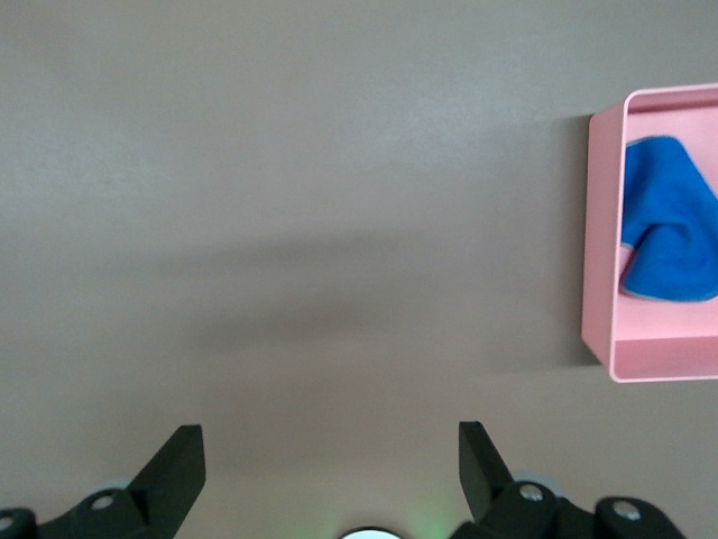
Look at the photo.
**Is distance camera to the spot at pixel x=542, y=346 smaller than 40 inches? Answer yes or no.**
yes

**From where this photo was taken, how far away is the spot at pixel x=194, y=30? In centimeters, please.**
54.4 centimeters or so.

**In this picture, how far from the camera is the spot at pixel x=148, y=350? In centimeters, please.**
65.1 centimeters.

